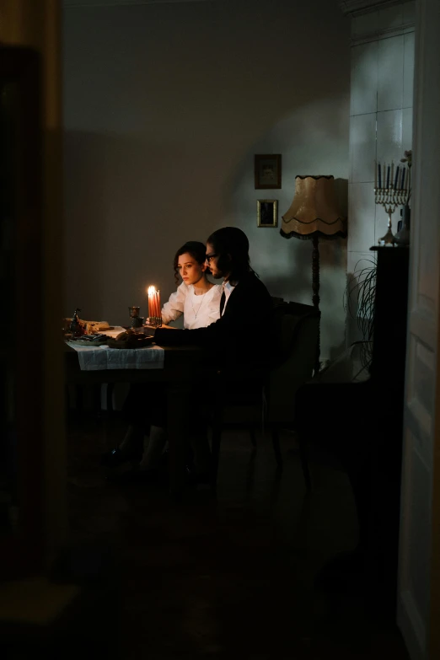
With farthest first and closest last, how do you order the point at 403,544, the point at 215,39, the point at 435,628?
the point at 215,39, the point at 403,544, the point at 435,628

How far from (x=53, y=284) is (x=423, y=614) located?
1509mm

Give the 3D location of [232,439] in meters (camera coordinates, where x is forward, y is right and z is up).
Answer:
(5.21, 0.08, -0.72)

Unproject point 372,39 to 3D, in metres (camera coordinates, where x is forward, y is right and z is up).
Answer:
(5.06, 0.97, 1.85)

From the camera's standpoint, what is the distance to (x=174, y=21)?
18.5 feet

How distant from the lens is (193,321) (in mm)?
4703

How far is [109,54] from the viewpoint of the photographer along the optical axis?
5676 millimetres

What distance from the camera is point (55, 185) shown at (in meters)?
1.36

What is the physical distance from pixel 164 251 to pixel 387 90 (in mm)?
1904

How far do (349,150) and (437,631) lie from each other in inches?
153

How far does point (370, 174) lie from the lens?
5148 millimetres

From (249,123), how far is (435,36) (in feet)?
11.8

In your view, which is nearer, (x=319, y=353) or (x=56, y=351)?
(x=56, y=351)

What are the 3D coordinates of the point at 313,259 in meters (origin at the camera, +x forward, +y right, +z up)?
(5.30, 0.63, 0.47)

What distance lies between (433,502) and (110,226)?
163 inches

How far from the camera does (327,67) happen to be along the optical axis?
17.9 ft

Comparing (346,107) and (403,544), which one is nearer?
(403,544)

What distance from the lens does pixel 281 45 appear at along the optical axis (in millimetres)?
5531

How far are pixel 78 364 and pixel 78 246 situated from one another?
2.27m

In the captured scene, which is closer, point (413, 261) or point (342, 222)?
point (413, 261)

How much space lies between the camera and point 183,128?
18.7ft

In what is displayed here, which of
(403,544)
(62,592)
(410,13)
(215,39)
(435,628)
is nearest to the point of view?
(62,592)

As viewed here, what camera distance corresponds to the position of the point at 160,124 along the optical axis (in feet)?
18.7
